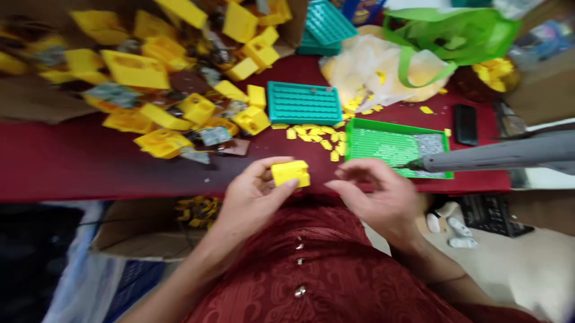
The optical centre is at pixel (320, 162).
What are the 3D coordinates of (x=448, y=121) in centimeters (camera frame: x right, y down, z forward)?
(35.8, -15.3, 40.6)

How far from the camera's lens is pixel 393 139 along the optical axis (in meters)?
0.327

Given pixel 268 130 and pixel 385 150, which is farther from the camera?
pixel 385 150

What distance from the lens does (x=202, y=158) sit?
21.0 cm

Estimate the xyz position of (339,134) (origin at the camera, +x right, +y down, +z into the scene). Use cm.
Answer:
(3.9, -7.7, 30.1)

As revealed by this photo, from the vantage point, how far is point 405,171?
0.321m

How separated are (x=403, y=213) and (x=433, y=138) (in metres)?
0.313

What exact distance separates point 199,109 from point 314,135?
18.0 cm

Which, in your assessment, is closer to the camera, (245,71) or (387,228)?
(387,228)

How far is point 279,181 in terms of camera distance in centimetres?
18.3

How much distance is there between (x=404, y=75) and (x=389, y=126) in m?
0.146

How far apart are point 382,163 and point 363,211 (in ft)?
0.207

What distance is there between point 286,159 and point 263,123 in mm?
111

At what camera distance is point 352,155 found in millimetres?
289

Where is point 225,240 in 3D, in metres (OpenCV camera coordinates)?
(-0.091, 0.098, 0.137)

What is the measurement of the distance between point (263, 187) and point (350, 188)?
11.7 centimetres

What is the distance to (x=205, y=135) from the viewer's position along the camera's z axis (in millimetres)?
212

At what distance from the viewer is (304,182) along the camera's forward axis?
19.3cm

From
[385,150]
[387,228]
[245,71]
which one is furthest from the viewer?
[385,150]

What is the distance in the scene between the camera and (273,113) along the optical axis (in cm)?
24.9

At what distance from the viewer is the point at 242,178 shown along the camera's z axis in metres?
0.158

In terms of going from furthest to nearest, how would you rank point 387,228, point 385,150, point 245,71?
point 385,150
point 245,71
point 387,228
